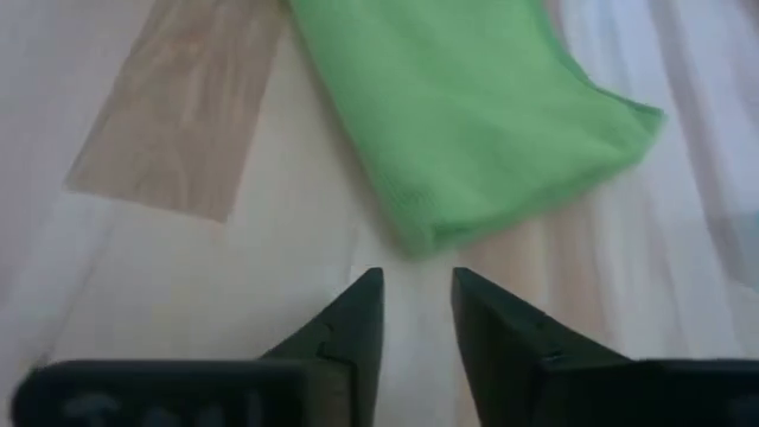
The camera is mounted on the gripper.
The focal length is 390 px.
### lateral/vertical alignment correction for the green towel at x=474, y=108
Right by 0.032 meters, up by 0.040 meters.

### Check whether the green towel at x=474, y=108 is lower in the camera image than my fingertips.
No.

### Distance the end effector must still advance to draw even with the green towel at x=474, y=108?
About 0.081 meters.

